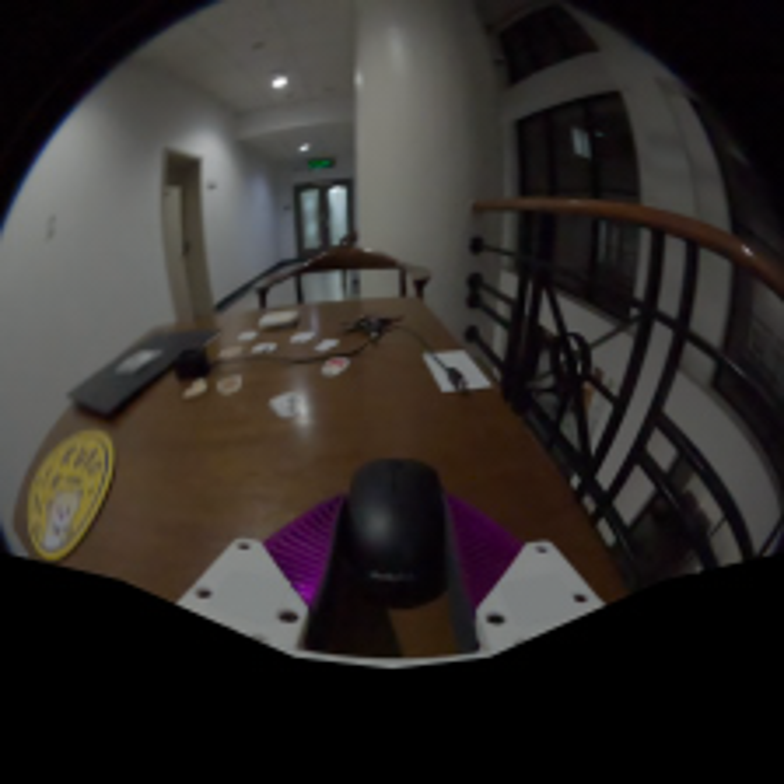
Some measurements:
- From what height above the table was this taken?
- 17.5cm
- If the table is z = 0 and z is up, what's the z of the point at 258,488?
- 0.0cm
